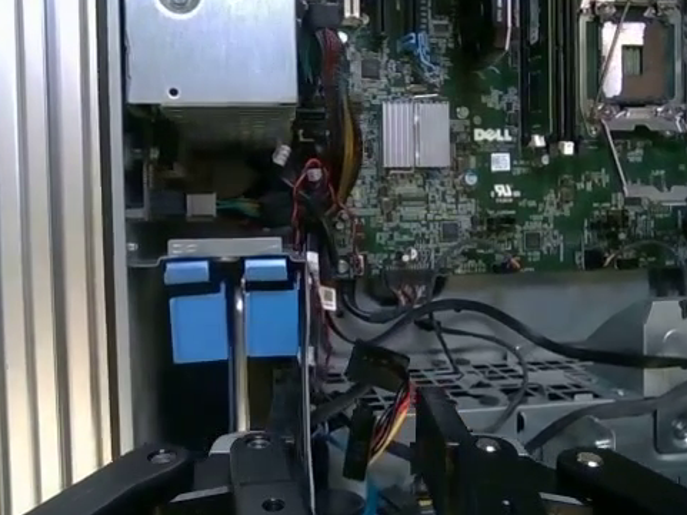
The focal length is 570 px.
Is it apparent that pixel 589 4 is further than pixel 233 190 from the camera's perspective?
Yes

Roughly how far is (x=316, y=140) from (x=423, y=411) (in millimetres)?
215

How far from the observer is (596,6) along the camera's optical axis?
376 mm

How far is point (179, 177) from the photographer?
0.848ft

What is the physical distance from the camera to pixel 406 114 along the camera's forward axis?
1.169ft

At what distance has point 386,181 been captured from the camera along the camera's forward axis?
1.197 ft

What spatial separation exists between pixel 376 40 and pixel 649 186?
19.7 cm

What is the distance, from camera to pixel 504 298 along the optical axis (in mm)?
397

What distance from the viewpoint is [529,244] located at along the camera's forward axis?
1.266 ft

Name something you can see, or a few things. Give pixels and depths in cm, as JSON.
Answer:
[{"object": "plug", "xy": [364, 448], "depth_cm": 19.7}]

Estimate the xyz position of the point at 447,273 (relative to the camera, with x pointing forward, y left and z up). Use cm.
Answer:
(37.7, -6.9, -1.0)

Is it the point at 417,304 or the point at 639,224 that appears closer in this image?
the point at 417,304

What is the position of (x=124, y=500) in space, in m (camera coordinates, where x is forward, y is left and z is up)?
(0.094, 0.037, -0.041)

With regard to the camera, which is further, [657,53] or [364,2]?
[657,53]

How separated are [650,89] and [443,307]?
0.683 feet

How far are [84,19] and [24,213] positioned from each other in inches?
5.15

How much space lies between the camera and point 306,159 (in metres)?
0.353

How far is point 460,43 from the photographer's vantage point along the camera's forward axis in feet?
1.199
